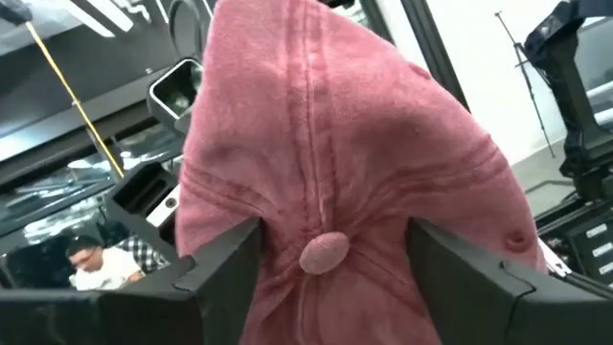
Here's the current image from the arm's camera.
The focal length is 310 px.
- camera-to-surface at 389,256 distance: 11 cm
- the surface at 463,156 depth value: 10 cm
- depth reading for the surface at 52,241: 315 cm
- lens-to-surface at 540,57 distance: 61 cm
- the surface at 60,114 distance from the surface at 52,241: 133 cm
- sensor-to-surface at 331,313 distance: 11 cm
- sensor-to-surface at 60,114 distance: 285 cm
